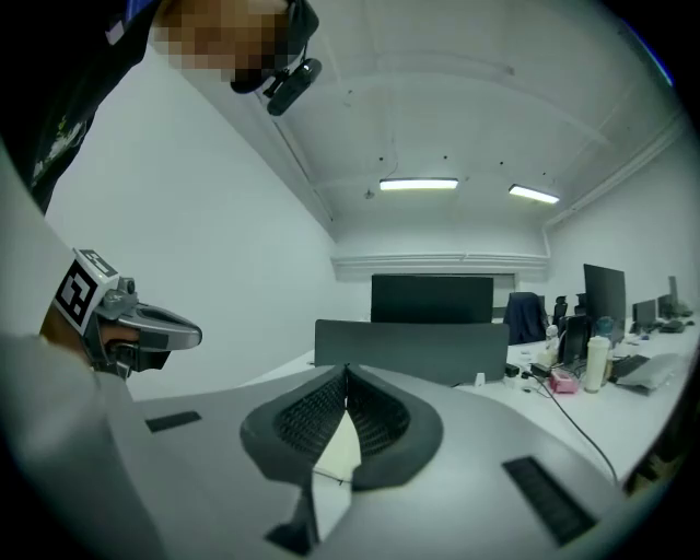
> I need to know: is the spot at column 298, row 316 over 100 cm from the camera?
yes
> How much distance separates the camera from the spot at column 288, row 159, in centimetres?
It's 202.9 cm away.
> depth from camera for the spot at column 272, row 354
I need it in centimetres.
It's about 149.9 cm away.
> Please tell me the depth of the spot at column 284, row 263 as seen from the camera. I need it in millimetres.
It's 1807 mm away.
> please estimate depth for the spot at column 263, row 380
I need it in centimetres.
56.1 cm, roughly.
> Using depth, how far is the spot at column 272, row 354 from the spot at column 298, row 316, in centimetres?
Straight line: 61.6 cm.
